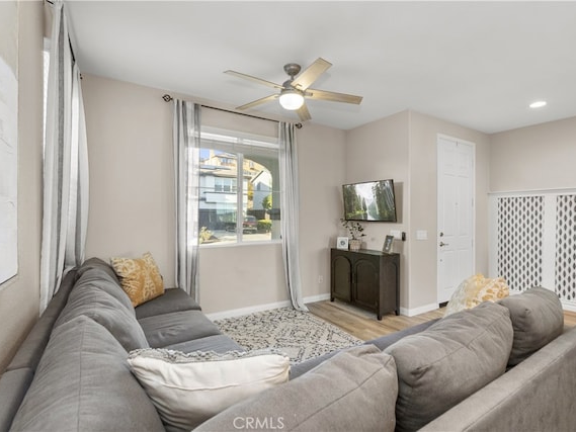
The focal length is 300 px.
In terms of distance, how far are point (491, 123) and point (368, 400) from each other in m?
4.86

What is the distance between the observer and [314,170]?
444 cm

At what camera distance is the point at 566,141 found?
394cm

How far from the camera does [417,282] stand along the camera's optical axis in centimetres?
386

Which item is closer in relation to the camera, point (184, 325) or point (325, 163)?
point (184, 325)

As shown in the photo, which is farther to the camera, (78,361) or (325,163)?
(325,163)

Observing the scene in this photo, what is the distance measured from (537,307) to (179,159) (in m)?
3.27

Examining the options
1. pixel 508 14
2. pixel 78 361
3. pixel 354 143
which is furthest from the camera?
pixel 354 143

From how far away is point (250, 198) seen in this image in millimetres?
3963

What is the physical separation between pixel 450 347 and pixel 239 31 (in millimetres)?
2402

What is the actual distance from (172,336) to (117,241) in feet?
5.15

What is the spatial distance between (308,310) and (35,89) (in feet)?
11.5

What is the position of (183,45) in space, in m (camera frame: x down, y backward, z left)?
(-1.39, -2.43, 0.84)

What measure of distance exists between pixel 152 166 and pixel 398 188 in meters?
3.03

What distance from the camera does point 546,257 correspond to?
4172 mm

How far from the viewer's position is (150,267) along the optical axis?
9.50 ft

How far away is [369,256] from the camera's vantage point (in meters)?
3.82

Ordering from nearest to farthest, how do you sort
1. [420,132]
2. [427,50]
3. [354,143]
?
[427,50]
[420,132]
[354,143]

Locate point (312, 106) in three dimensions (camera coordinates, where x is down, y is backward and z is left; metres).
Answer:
(-1.38, -3.74, -0.32)

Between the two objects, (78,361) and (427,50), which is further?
(427,50)

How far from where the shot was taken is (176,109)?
11.0 ft

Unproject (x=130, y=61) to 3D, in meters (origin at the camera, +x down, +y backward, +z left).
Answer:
(-1.40, -2.73, 1.42)

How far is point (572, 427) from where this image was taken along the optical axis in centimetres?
120
